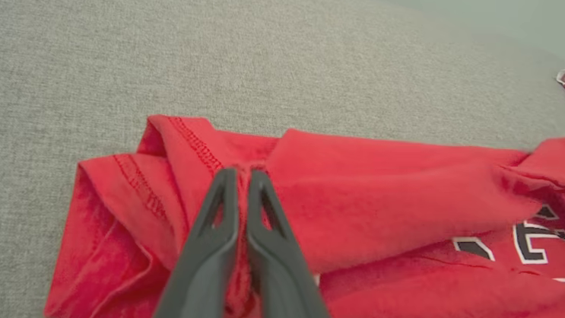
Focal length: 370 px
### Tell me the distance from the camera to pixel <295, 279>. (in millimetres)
Approximately 71 mm.

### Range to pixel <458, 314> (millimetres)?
Approximately 177 mm.

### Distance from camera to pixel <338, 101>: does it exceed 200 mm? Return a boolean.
True

